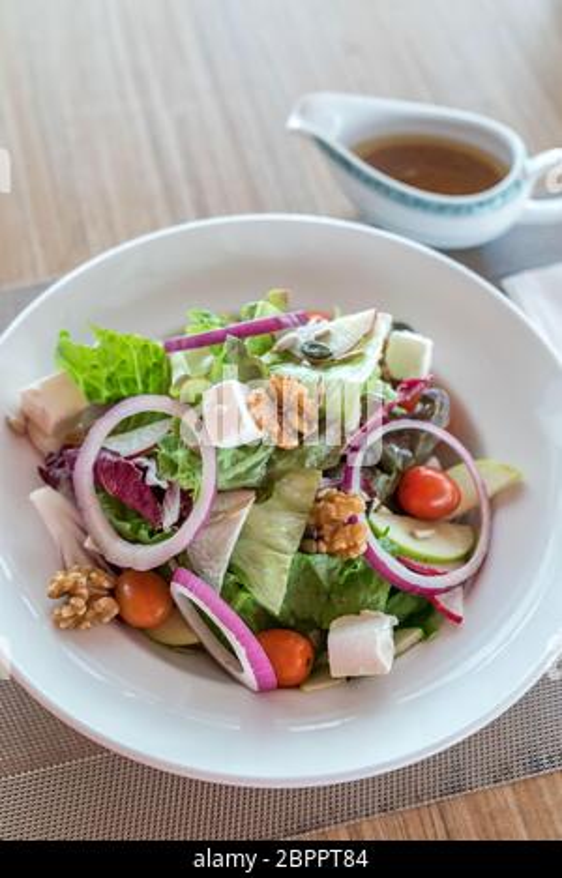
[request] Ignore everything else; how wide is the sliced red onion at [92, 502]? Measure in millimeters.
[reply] I'd say 61 millimeters.
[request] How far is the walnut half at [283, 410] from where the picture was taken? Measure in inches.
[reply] That's 26.3 inches.
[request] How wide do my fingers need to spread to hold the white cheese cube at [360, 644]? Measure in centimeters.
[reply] Maybe 2.9 centimeters.
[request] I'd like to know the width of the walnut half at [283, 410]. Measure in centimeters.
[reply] 2.8 centimeters
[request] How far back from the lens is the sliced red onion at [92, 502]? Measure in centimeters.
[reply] The depth is 67.0 centimeters.
